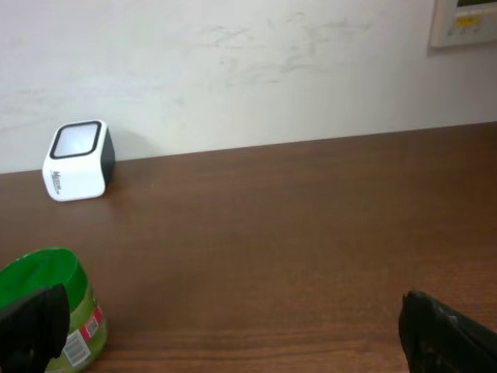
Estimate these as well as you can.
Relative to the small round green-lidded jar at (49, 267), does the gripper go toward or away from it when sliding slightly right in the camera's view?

Away from

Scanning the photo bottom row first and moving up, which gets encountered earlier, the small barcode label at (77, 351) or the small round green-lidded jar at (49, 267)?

The small barcode label

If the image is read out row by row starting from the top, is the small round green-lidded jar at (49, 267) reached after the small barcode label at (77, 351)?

No

